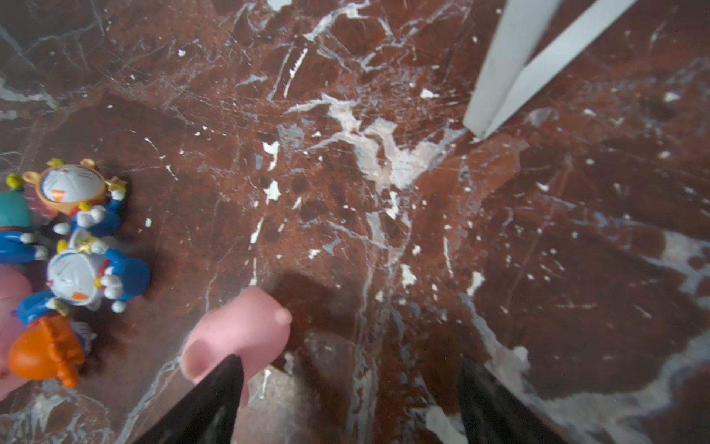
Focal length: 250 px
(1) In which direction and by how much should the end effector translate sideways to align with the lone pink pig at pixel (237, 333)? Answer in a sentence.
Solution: Compared with the fingertips, the lone pink pig at pixel (237, 333) sits off to the side by 41 mm to the left.
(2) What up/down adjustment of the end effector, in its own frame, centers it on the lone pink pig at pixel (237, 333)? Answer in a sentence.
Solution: On the wrist cam picture, the lone pink pig at pixel (237, 333) is away from where the fingers aim, vertically, by 7 mm up.
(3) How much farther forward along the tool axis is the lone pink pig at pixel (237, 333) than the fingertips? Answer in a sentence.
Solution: Measured along the approach axis, the fingertips are short of the lone pink pig at pixel (237, 333) by 8 mm.
